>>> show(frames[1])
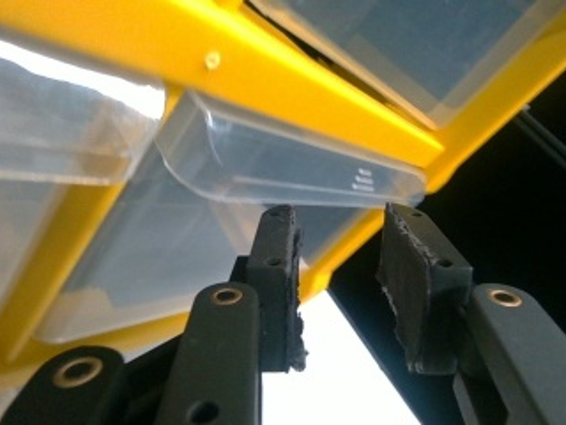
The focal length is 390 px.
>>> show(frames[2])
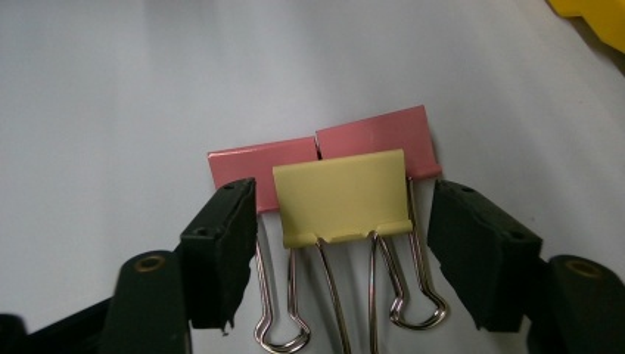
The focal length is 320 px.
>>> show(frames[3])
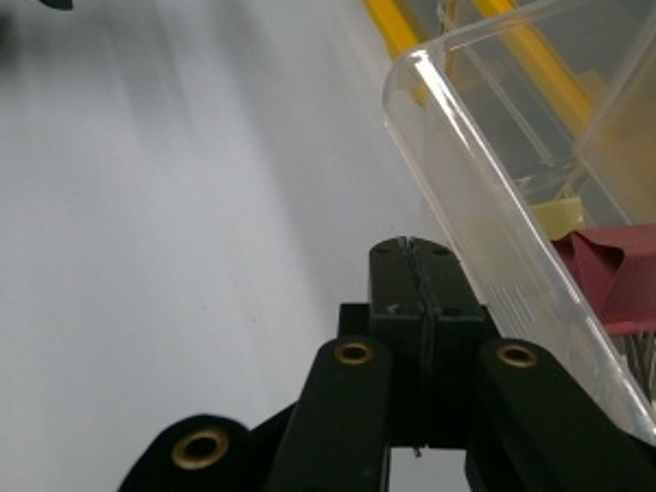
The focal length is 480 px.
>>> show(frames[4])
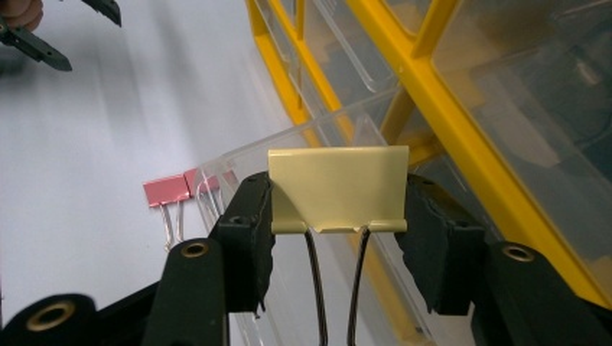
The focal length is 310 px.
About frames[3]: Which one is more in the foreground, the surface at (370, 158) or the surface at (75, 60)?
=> The surface at (370, 158)
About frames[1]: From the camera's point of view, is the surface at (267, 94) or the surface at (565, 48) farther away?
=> The surface at (565, 48)
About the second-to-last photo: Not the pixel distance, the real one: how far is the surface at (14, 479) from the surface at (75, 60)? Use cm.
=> Approx. 30.1 cm
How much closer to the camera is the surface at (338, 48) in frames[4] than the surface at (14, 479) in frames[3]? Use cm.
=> 6.5 cm
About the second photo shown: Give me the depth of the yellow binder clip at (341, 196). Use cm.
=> Approx. 10.0 cm
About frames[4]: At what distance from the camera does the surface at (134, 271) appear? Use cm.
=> Approx. 29.9 cm
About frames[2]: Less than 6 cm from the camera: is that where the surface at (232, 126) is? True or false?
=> False
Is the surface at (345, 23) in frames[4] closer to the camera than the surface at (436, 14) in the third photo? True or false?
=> True
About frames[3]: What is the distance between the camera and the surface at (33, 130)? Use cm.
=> Approx. 36.3 cm
